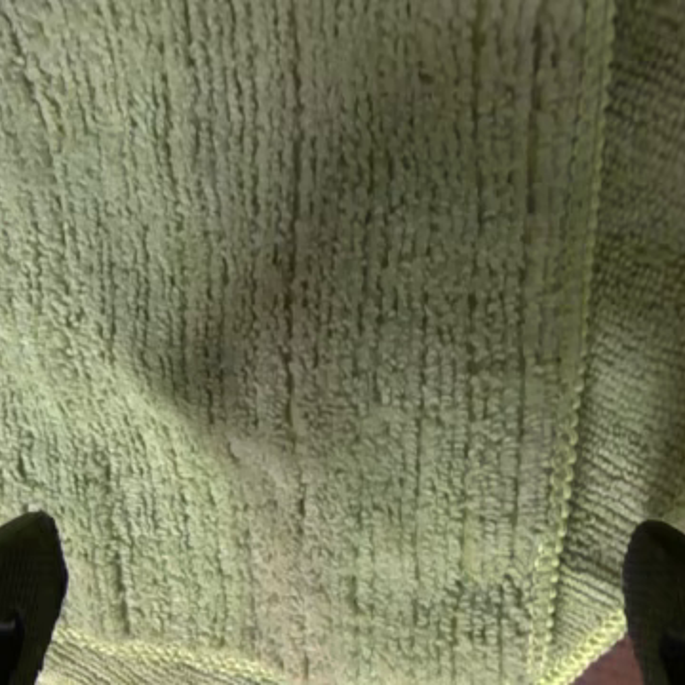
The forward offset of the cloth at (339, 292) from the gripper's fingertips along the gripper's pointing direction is 0.030 m.
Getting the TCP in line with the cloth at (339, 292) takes 0.000 m to the right and 0.034 m up.
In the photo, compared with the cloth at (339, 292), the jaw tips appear lower.
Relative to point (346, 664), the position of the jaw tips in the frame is higher.
